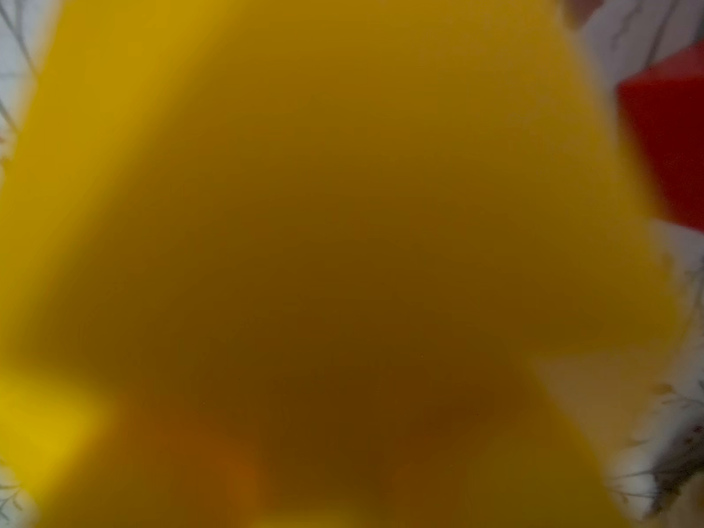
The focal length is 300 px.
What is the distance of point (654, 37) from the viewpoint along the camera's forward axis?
72 millimetres

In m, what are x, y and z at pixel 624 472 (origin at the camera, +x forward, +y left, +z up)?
(0.144, -0.117, -0.085)

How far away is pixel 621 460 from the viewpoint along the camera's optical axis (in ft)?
0.460

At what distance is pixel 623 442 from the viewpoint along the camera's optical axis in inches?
5.27

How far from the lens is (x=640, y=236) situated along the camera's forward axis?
0.309ft

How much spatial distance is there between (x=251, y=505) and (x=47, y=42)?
127mm

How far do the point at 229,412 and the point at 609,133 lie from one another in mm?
137

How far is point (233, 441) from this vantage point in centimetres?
7.6

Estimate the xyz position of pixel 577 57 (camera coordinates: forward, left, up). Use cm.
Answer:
(7.1, -5.0, 4.3)

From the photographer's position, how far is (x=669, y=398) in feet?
0.411

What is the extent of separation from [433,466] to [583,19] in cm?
9.9

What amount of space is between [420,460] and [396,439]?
38 mm

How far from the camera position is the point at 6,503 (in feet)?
0.375

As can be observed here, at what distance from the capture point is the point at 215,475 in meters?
0.066

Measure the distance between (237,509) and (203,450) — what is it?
1.8 cm

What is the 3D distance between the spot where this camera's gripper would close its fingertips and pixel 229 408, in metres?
0.036

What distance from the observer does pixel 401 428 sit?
0.113 meters

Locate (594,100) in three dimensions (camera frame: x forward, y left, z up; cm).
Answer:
(7.6, -5.7, 3.6)
